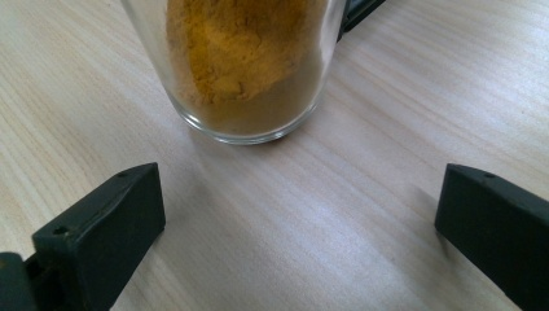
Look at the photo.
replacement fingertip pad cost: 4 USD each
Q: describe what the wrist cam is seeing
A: A clear container partly filled with orange-brown powder stands on a light wood-grain surface, with its top cut off by the frame. Two dark gripper fingers show at the left and right edges, open and not holding anything. Part of a black object is visible behind the container.
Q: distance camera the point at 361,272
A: about 4.6 inches
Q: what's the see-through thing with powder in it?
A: a clear glass or jar
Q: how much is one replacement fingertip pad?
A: 4 USD
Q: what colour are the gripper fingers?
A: black
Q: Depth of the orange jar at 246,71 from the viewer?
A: about 3.8 inches
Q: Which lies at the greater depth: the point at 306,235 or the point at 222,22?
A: the point at 306,235
